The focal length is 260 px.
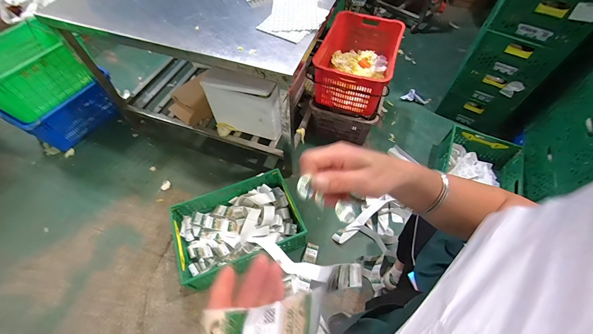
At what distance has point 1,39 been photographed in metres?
1.505

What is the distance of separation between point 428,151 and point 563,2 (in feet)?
2.898

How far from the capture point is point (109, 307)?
1.211 m

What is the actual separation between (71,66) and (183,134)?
73.7cm

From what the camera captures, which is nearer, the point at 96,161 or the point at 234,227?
the point at 234,227

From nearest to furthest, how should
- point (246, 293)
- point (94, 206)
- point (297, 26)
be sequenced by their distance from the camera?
point (246, 293), point (297, 26), point (94, 206)

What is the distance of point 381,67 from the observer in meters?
1.617

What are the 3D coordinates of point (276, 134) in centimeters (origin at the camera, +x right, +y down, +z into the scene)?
(-11.1, -18.7, 146.2)

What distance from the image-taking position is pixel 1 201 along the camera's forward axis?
150.5 cm

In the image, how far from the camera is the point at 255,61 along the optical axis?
0.983 metres

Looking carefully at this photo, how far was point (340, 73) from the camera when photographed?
50.59 inches

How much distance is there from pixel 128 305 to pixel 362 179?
4.739 ft

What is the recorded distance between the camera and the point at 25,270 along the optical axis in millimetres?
1292

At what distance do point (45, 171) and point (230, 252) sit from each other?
1.356 m

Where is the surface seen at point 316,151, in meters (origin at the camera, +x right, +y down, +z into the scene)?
(0.019, -0.015, 0.242)

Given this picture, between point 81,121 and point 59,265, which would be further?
point 81,121

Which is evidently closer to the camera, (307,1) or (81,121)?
(307,1)

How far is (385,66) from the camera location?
162.1cm

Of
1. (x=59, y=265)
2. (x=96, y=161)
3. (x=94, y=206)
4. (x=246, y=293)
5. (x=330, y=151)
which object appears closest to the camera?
(x=246, y=293)

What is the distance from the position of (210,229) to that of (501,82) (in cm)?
182.0

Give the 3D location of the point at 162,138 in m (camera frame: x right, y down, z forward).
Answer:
(-0.921, -0.195, 1.769)

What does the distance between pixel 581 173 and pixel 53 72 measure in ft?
8.820

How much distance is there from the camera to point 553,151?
1290 millimetres
